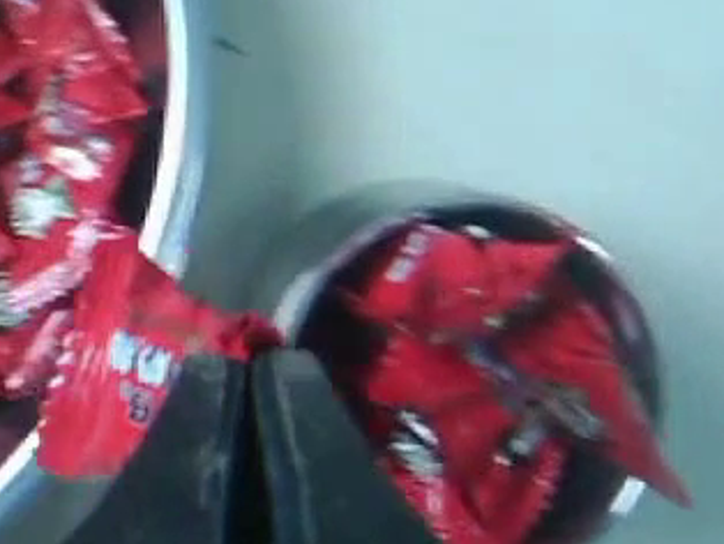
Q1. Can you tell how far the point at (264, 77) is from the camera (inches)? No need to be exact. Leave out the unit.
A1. 10

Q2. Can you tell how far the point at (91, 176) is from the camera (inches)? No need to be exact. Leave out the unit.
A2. 9

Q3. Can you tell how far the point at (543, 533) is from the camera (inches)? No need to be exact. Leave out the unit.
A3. 8

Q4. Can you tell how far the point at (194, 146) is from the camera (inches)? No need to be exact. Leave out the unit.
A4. 9

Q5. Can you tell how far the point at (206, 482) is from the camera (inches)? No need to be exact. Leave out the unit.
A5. 4

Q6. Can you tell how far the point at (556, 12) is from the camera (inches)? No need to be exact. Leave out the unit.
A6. 11

